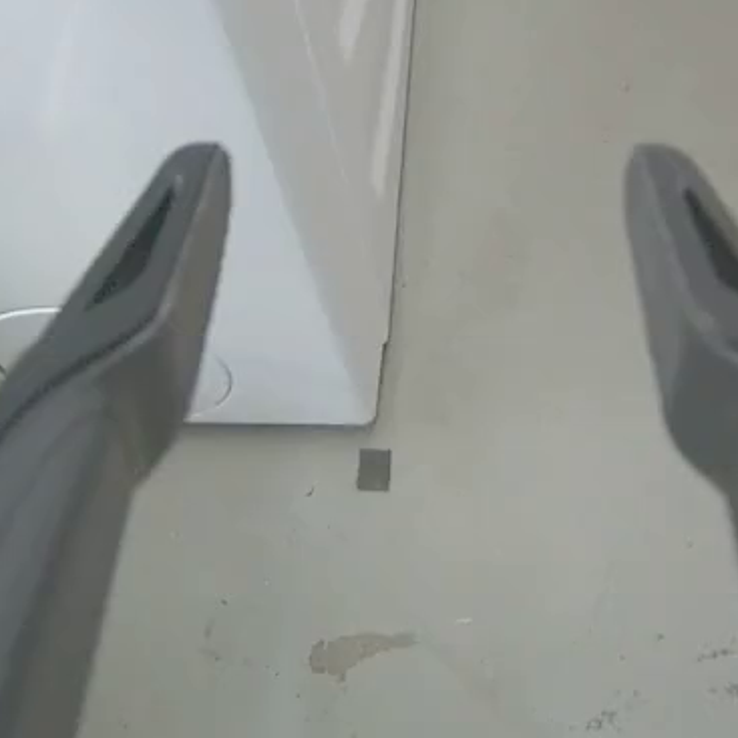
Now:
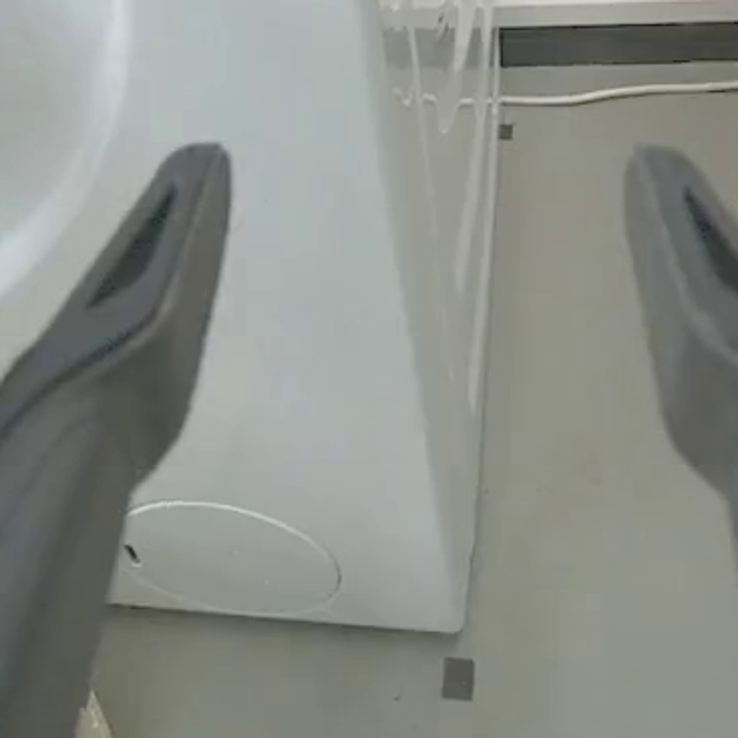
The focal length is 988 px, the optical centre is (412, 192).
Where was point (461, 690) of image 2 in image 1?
[378, 482]
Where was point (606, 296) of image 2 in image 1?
[535, 72]
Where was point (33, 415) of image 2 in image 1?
on the gripper
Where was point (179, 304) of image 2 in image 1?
on the gripper
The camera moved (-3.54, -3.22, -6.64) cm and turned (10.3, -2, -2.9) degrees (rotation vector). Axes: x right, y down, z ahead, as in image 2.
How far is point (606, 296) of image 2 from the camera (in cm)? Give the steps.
Match in image 1: (535, 72)
Lens distortion: small
Corrected for the turn = (535, 72) rotated by (-10.3, 2, 2.9) degrees = (571, 257)
Shift in y = 257 - 296 = -39 px
Pixels from centre = 257 - 192 = 65 px
Depth = (focal length * move down - pixels from centre * move ahead) / shift = (988 * (-3.22) - 65 * (-6.64)) / (-39) = (-3181.36 - (-431.6)) / (-39) = -2749.76 / (-39) = 70.5 cm
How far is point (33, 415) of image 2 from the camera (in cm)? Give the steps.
Match in image 1: it moves with the camera, so can't triangulate
Depth ~ 8.3 cm
